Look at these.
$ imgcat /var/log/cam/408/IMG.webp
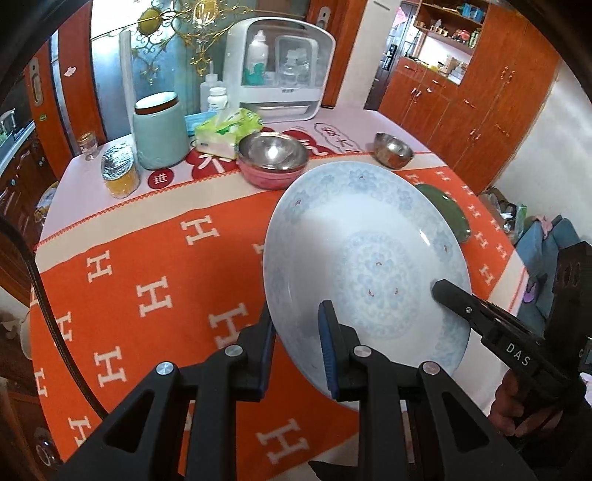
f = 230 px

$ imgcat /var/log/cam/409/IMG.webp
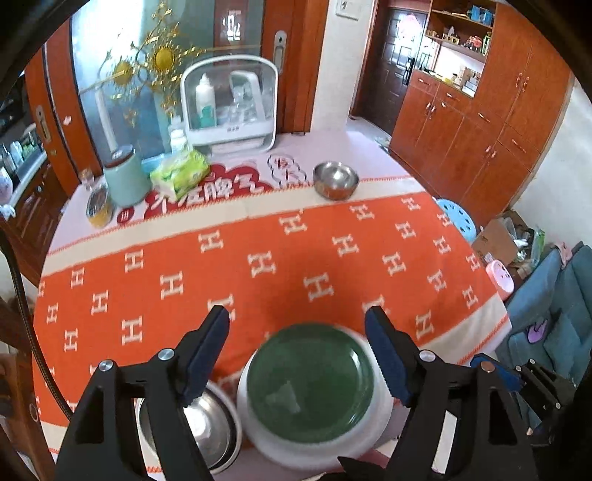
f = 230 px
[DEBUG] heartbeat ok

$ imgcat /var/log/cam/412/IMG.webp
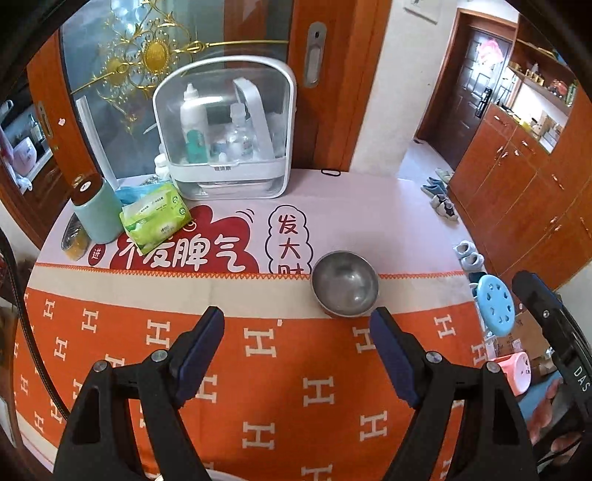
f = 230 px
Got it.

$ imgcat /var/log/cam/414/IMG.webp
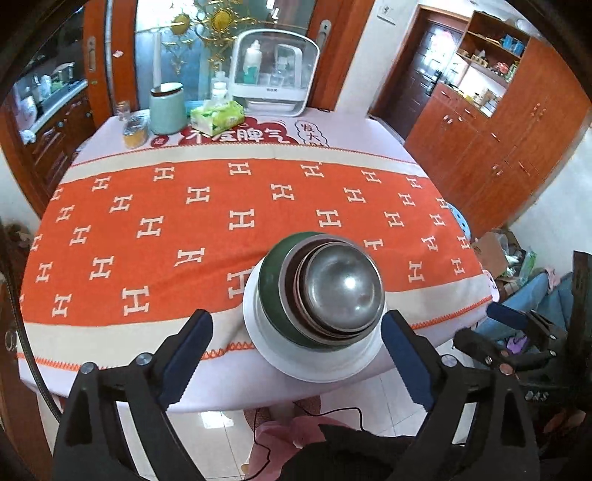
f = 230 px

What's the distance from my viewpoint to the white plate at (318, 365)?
Approx. 28.2 centimeters

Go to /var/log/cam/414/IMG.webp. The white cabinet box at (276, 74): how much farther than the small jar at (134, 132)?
Approx. 12.1 centimeters

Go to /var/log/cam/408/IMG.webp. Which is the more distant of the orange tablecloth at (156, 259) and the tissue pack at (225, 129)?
The tissue pack

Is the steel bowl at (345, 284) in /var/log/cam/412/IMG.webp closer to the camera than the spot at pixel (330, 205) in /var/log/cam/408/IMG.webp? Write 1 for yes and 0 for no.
0

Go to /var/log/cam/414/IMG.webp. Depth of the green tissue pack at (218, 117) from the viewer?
Approx. 50.2 centimeters

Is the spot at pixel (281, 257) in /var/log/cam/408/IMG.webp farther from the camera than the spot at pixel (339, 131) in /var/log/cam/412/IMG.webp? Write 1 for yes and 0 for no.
0

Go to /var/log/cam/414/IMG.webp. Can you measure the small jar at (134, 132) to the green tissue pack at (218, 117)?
Approx. 23.6 centimeters

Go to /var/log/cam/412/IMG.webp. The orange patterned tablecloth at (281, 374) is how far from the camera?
Approx. 30.1 centimeters

